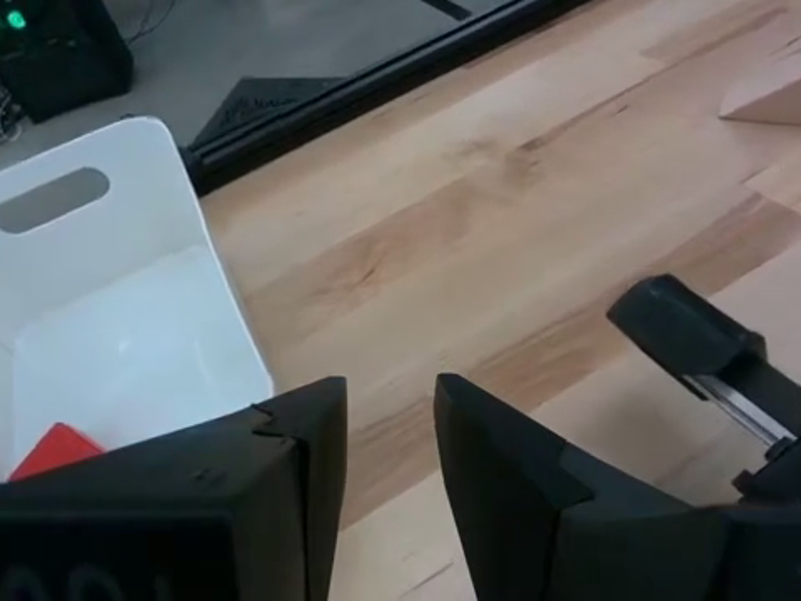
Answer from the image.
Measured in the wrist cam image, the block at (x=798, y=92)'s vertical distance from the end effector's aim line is 6.5 cm up.
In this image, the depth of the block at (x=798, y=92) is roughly 26.5 cm.
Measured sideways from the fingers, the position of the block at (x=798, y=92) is 21.6 cm right.
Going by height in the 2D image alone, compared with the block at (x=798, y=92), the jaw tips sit lower.
